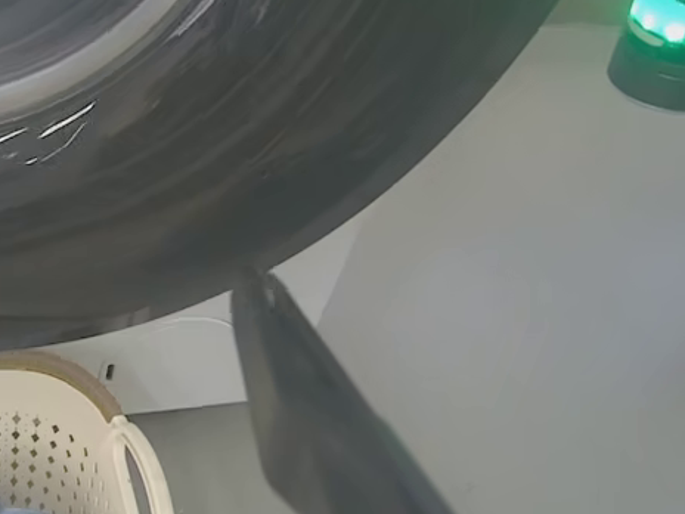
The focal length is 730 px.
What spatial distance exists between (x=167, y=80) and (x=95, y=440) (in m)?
0.215

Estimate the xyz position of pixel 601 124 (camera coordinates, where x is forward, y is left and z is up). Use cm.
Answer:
(118.2, -35.7, 19.3)

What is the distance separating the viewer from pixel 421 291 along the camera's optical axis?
2.537 feet

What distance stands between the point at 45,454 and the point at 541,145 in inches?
32.81

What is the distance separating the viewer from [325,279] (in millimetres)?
497

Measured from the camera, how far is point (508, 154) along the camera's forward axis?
1.044 metres

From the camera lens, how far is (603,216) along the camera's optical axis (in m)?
0.986

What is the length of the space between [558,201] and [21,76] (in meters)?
0.775

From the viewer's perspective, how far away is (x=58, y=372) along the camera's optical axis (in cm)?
39.9

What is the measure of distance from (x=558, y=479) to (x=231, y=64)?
469 mm

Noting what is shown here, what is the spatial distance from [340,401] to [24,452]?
40.8 cm

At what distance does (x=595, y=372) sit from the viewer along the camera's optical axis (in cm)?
76.3

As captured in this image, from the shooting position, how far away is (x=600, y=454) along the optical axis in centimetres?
68.8

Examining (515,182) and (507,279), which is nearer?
(507,279)

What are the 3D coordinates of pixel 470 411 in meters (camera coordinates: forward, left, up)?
(0.675, -0.097, -0.124)

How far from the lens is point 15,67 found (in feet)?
1.008

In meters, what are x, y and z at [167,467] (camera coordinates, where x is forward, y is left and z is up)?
(0.534, 0.124, -0.153)

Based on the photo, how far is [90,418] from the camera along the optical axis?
1.323 ft
